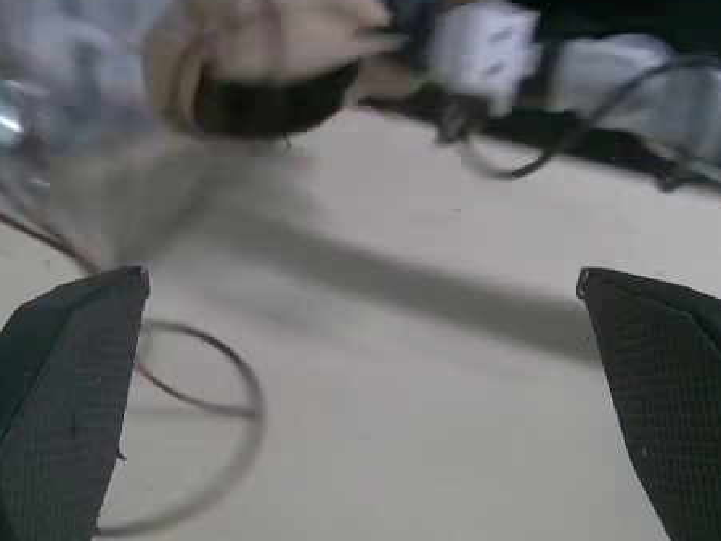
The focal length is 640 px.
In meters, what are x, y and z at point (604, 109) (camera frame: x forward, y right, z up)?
(0.411, 0.155, 0.103)

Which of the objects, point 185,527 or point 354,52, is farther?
point 354,52

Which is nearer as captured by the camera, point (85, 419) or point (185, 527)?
point (85, 419)

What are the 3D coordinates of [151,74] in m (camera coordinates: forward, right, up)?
(0.484, -0.166, 0.157)

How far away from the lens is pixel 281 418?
38.2 centimetres

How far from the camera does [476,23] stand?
1.319 ft

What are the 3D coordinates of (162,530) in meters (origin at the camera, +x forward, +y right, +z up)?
(0.315, -0.099, -0.131)

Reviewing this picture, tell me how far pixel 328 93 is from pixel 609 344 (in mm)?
414

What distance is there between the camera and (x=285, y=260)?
51.5 centimetres

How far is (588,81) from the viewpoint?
40.7cm

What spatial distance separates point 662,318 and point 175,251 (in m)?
0.47

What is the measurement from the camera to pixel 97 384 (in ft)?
0.26

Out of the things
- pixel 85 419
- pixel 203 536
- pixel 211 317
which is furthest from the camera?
pixel 211 317

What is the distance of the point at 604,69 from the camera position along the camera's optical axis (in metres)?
0.40

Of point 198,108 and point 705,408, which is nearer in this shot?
point 705,408

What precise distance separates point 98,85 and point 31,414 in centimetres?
61.6

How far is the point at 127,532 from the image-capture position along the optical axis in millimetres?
311

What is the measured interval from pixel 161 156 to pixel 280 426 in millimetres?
373

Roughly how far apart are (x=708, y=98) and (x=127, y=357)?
405 millimetres

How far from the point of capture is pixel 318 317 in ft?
1.52

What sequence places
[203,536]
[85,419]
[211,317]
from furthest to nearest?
1. [211,317]
2. [203,536]
3. [85,419]

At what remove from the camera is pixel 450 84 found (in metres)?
0.41

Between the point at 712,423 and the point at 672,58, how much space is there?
392 mm
